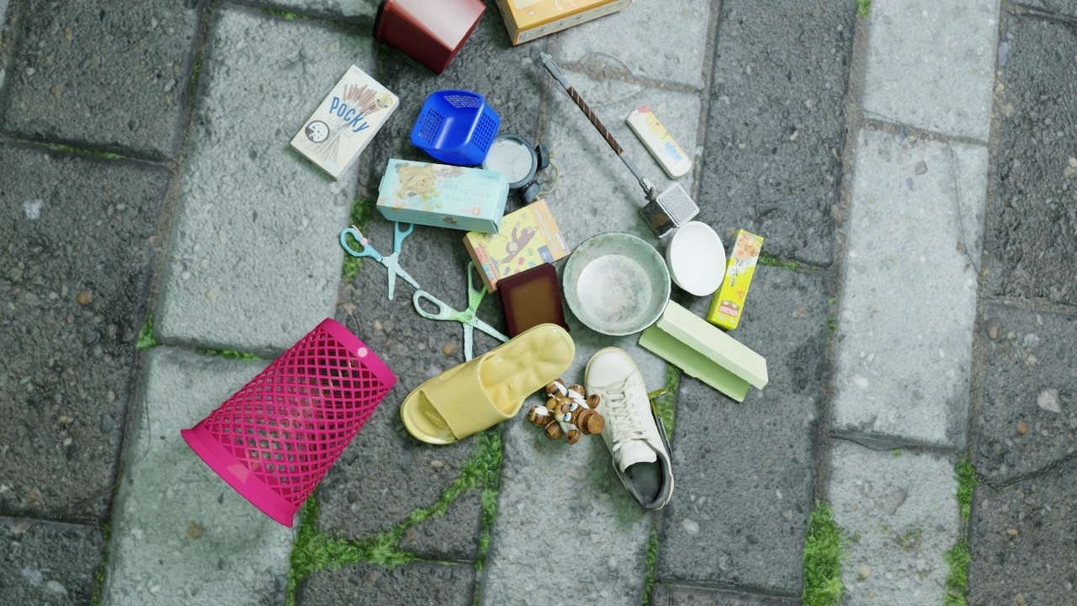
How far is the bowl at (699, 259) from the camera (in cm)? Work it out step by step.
Edges: (695, 220), (695, 295)
Physical size ≈ 11.2 cm
Apparent size = 295 − 220 = 75 px
Focal length ≈ 770 px
Distance = focal length × physical size / apparent size = 770 × 11.2 / 75 = 115.0 cm
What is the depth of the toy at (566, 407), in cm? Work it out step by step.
Edges: (544, 388), (604, 424)
Physical size ≈ 9.8 cm
Apparent size = √((604 − 544)² + (424 − 388)²) = 70 px
Distance = focal length × physical size / apparent size = 770 × 9.8 / 70 = 107.8 cm
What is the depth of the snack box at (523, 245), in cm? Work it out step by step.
Edges: (475, 265), (558, 225)
Physical size ≈ 13.3 cm
Apparent size = √((558 − 475)² + (265 − 225)²) = 92 px
Distance = focal length × physical size / apparent size = 770 × 13.3 / 92 = 111.3 cm
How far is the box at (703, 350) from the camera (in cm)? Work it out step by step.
Edges: (657, 322), (763, 388)
Physical size ≈ 18.6 cm
Apparent size = √((763 − 657)² + (388 − 322)²) = 125 px
Distance = focal length × physical size / apparent size = 770 × 18.6 / 125 = 114.6 cm
